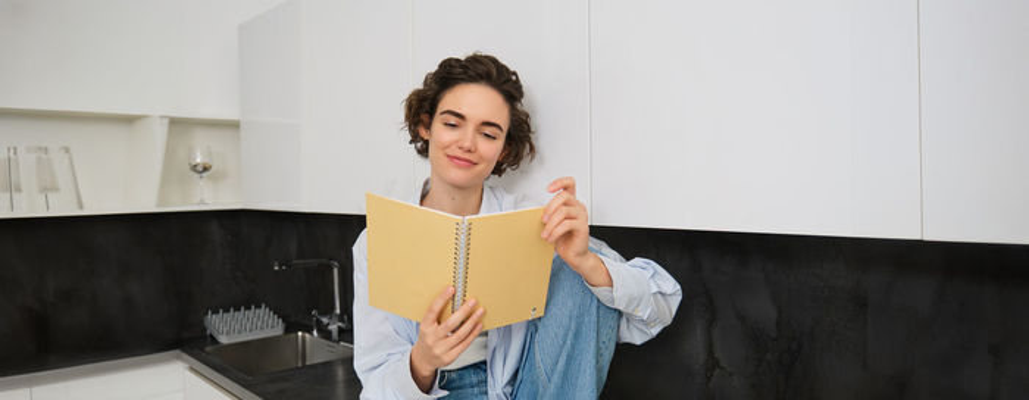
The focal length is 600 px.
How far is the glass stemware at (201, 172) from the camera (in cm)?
228.1
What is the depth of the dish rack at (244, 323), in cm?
242.4
